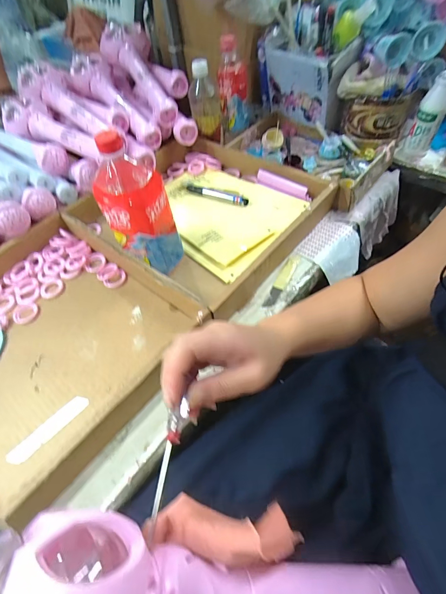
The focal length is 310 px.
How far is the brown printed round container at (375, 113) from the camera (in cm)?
64.7
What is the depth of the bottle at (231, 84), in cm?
65.9
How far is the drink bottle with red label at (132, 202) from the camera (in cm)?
44.9
